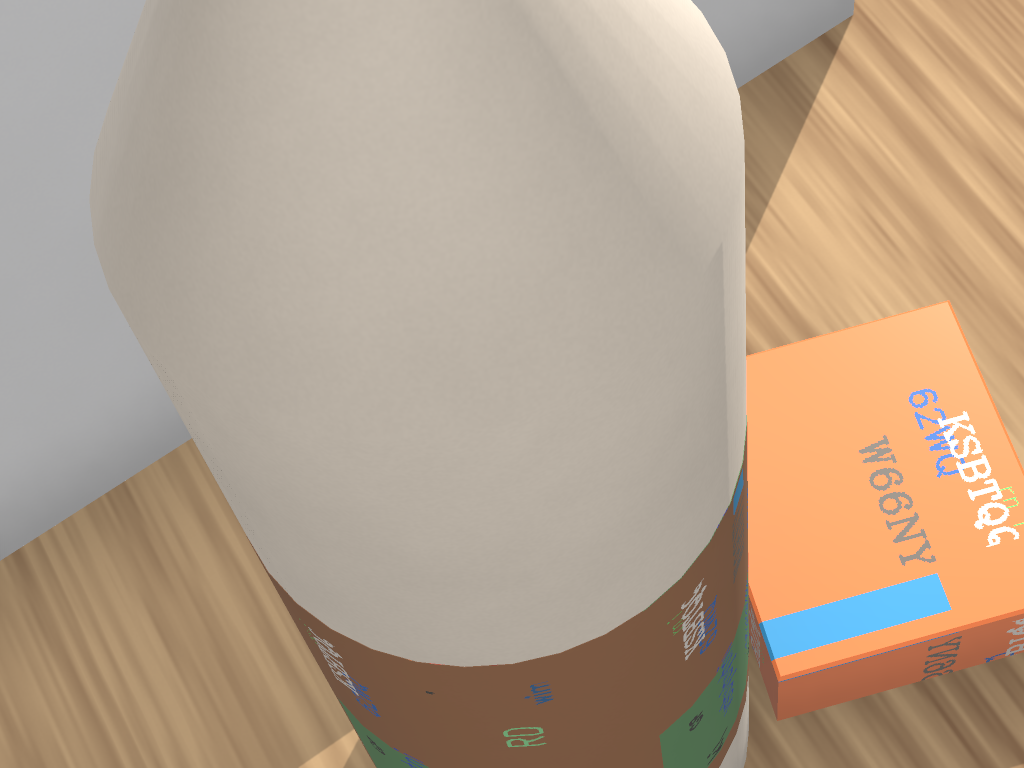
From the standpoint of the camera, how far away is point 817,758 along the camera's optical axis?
0.44 meters

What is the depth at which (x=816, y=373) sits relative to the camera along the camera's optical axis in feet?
1.51

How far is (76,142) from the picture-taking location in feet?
1.31

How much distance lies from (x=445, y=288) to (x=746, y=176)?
317 millimetres

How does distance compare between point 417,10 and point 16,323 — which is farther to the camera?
point 16,323

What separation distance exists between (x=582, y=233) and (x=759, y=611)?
0.740 ft

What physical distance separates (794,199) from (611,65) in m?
0.30

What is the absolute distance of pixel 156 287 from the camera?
9.29 inches

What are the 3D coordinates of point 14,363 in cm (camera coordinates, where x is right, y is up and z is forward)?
(-11.5, 0.5, 43.9)

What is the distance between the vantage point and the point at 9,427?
45.5 centimetres

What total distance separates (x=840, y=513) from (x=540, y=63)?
0.25 metres

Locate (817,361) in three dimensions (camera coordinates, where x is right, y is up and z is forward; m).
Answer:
(0.075, 0.005, 0.462)

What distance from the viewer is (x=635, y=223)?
0.23m

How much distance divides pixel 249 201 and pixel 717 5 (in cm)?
30.8

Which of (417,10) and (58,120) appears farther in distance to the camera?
(58,120)

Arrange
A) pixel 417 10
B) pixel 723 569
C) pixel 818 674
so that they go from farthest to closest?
1. pixel 818 674
2. pixel 723 569
3. pixel 417 10

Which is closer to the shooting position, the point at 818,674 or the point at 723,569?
the point at 723,569

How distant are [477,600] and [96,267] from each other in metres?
0.19

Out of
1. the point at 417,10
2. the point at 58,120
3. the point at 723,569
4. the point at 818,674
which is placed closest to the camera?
the point at 417,10

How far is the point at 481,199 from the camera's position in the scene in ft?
0.71

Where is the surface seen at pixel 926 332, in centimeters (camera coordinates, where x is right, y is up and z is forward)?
(10.1, 1.3, 46.3)

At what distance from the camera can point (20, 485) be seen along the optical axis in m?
0.47

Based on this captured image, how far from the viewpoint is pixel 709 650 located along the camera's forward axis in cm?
34.2
